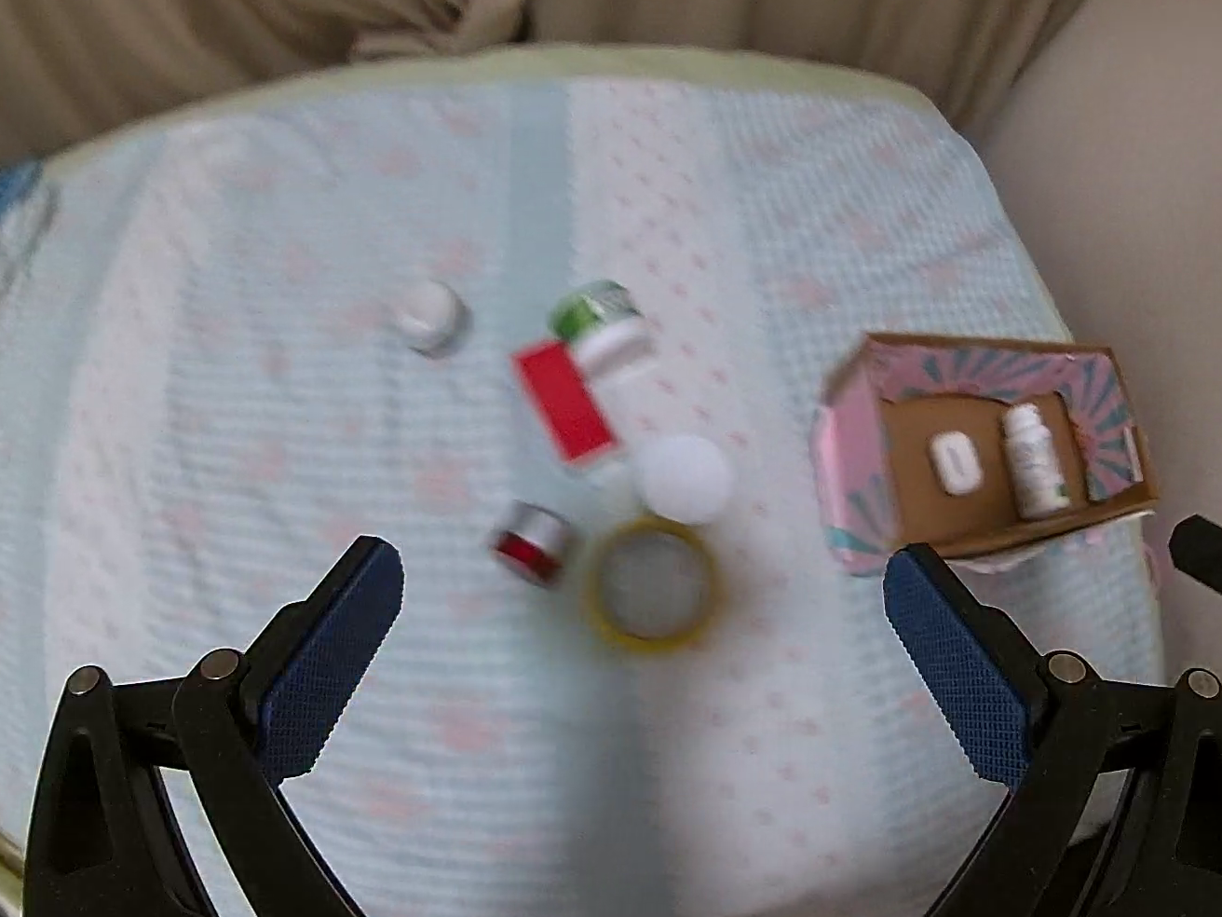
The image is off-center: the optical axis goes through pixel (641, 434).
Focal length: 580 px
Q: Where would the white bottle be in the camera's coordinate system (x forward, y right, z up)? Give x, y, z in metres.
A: [0.447, 0.364, -0.071]
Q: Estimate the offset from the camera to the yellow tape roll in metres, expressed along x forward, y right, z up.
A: [0.416, 0.005, -0.156]
